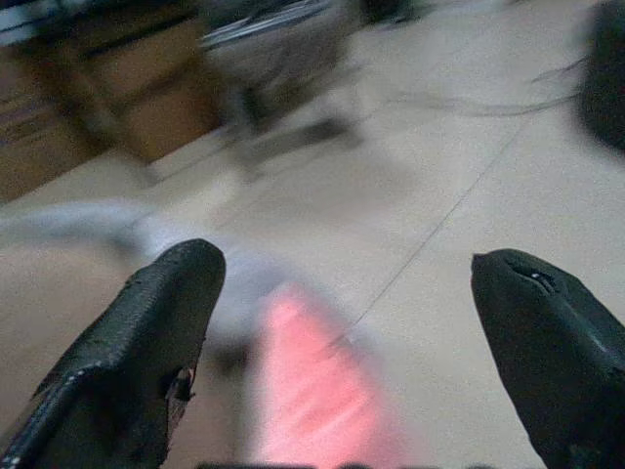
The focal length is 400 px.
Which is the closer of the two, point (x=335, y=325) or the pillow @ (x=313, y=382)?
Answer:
pillow @ (x=313, y=382)
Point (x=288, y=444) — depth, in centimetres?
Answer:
27.8
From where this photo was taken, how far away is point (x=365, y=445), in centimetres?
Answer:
28.3
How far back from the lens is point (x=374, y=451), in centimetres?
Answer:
28.4
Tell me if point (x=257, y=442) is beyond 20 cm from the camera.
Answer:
Yes.
